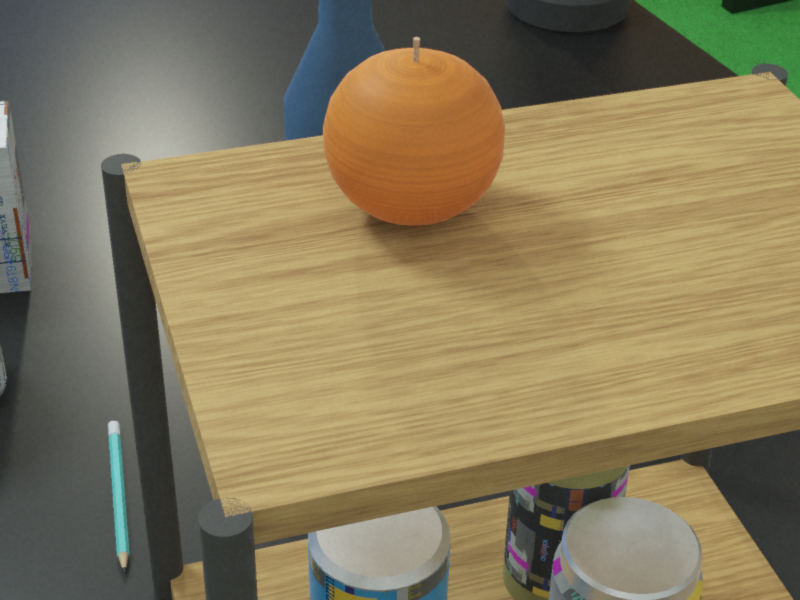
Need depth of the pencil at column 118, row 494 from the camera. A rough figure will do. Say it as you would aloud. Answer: eighty-seven centimetres
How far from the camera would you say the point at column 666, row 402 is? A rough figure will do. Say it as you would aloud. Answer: fifty-three centimetres
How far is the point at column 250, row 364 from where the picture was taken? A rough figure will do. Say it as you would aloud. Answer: fifty-four centimetres
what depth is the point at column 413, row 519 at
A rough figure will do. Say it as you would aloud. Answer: sixty-eight centimetres
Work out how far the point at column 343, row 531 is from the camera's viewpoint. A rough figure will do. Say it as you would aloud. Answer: sixty-seven centimetres
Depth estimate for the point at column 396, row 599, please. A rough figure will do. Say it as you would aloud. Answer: sixty-five centimetres
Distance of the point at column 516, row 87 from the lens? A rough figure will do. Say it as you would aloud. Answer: one hundred twenty-nine centimetres
